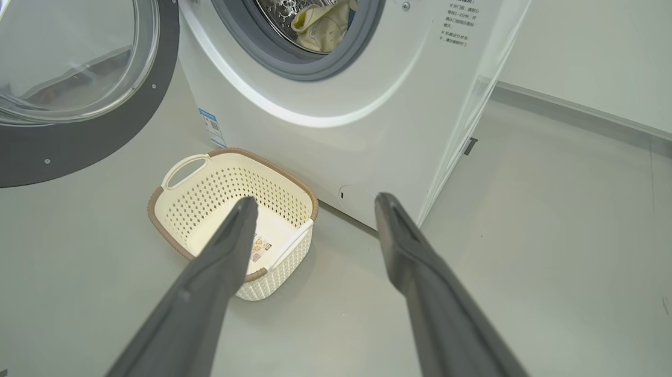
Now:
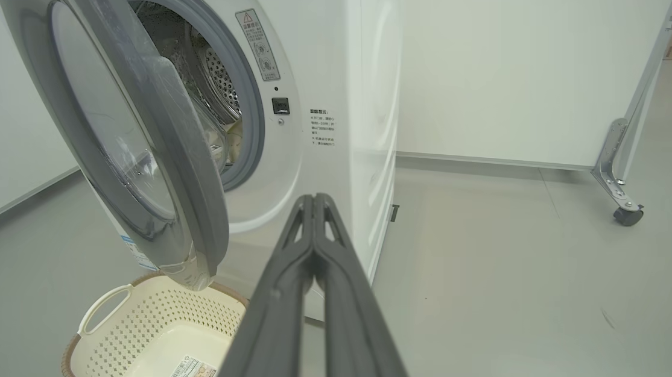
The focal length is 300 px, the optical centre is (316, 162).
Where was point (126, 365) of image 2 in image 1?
[196, 223]
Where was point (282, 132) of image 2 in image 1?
[403, 20]
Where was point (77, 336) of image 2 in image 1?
[160, 189]
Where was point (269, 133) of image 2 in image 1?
[387, 19]
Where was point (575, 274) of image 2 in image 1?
[653, 256]
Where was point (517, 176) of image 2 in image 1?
[621, 140]
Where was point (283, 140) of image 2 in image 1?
[402, 29]
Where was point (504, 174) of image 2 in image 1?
[606, 134]
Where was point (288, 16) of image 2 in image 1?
out of view
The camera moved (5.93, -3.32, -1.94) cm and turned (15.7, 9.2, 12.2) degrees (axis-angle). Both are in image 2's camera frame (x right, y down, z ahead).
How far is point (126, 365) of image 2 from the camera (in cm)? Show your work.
In image 1: (196, 223)
Lens distortion: too large to triangulate
Depth: about 55.8 cm
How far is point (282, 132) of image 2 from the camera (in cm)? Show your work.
In image 1: (403, 20)
Lens distortion: small
Corrected for the turn = (403, 20) rotated by (-15.7, -9.2, -12.2) degrees = (328, 105)
Shift in x = 328 - 282 = 46 px
Pixels from centre = 328 - 316 = 12 px
Depth = (focal length * move right - pixels from centre * move ahead) / shift = (300 * 5.93 - 12 * (-1.94)) / 46 = (1779 - (-23.28)) / 46 = 1802.28 / 46 = 39.2 cm
